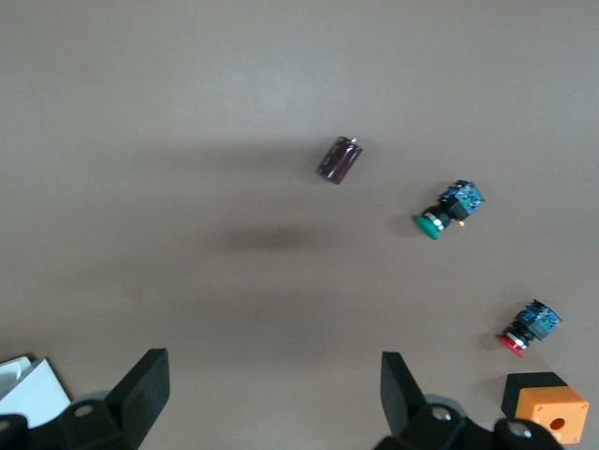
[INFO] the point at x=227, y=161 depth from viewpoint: 437 millimetres.
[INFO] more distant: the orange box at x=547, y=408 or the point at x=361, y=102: The orange box at x=547, y=408.
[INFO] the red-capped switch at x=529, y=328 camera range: 500 millimetres.
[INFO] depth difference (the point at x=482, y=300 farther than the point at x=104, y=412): 403 millimetres.
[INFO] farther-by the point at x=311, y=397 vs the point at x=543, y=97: 100 millimetres.
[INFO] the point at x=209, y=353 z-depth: 507 millimetres.
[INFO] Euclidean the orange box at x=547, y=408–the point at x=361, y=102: 482 millimetres.
